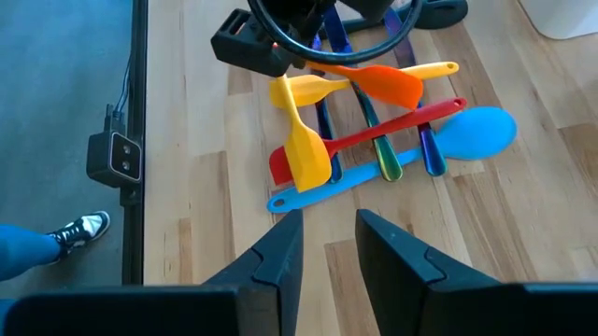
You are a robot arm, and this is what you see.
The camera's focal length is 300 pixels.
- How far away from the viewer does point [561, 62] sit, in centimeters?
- about 34.2 centimeters
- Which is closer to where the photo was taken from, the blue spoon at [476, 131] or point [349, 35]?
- the blue spoon at [476, 131]
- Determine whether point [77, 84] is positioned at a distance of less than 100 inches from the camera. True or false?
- true
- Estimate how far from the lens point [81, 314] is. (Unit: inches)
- about 1.3 inches
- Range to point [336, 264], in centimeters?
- about 28.9 centimeters
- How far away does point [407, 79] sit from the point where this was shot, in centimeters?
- about 27.6 centimeters
